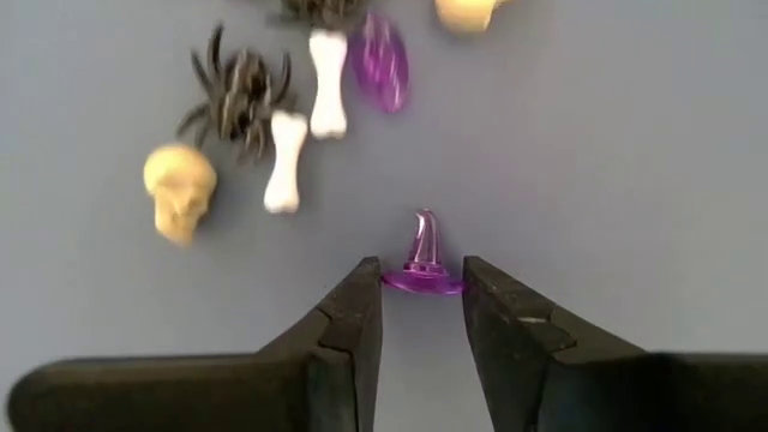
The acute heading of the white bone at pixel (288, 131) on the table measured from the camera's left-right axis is 82 deg.
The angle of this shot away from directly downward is 8 deg.
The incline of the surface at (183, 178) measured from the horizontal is 22 deg.
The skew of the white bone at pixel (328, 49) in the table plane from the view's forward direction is 3 deg.
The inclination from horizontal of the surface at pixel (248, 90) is 7 deg.
